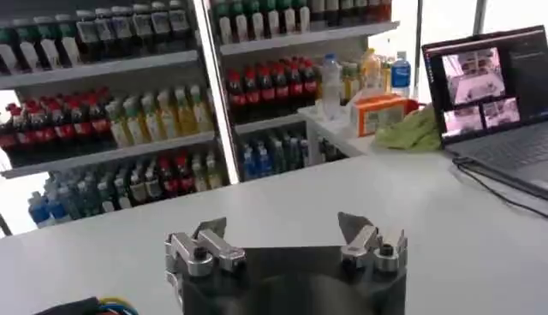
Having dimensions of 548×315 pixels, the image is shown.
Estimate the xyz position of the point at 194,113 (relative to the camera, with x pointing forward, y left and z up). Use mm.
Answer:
(1269, 367, 220)

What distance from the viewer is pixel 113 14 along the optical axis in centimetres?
111.2

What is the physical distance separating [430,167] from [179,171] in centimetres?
107.6

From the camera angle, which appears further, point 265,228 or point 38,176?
point 38,176

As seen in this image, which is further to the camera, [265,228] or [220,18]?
[220,18]

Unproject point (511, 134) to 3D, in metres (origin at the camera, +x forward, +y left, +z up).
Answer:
(0.647, -0.553, 0.064)

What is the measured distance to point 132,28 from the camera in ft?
3.746

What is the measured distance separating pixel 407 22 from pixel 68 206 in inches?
90.77

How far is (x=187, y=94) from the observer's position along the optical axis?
1287 millimetres

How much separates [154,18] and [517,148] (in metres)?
1.279

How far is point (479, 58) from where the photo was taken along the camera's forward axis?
662 millimetres

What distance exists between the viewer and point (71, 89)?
4.562 feet

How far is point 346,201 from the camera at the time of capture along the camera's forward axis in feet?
1.685

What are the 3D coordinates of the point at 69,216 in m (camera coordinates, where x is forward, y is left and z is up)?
(1.269, 0.945, -0.248)

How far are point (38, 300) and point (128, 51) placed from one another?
1070mm

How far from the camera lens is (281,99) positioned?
1.353 m

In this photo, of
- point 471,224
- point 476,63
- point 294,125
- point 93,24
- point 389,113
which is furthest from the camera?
point 294,125

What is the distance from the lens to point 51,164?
1.163 m

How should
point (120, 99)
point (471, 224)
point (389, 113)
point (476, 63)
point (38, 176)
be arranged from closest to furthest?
point (471, 224) < point (476, 63) < point (389, 113) < point (120, 99) < point (38, 176)

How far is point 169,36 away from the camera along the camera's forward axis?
3.891ft

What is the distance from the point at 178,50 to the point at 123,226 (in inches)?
35.95

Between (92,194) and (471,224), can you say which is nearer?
(471,224)

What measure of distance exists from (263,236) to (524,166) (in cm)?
50.2
